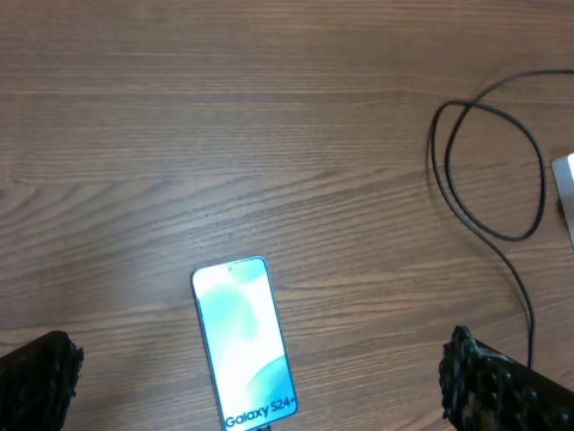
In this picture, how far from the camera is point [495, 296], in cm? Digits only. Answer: 50.4
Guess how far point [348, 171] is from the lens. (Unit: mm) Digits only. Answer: 458
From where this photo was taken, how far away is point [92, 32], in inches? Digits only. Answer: 15.0
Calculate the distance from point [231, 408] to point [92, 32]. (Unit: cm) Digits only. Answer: 39.3
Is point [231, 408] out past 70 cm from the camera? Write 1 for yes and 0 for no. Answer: 0
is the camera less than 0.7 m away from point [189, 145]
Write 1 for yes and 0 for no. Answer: 1
